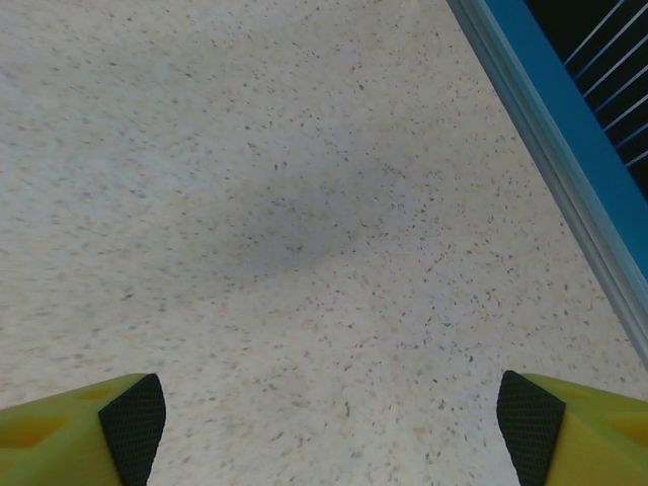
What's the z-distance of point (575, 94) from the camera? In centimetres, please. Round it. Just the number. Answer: 35
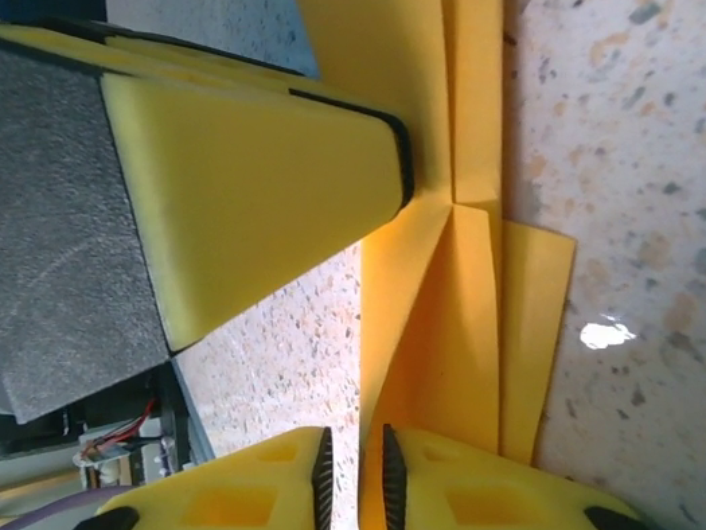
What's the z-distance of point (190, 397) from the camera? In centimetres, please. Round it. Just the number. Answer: 36
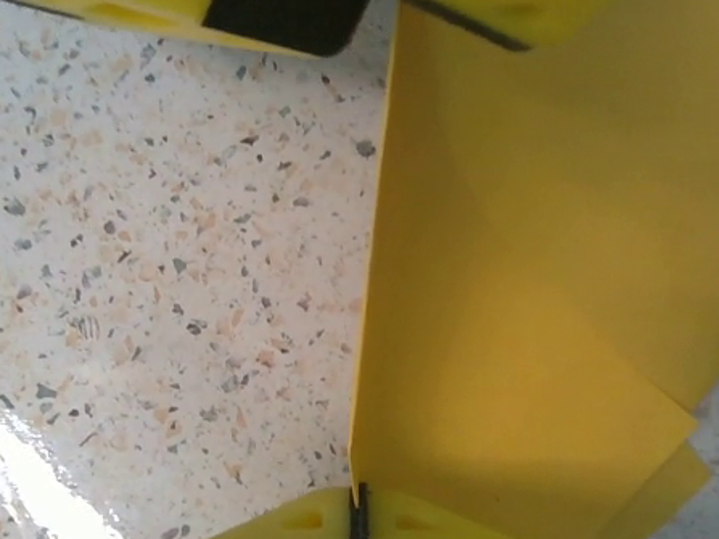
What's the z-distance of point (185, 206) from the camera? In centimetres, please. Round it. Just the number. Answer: 12
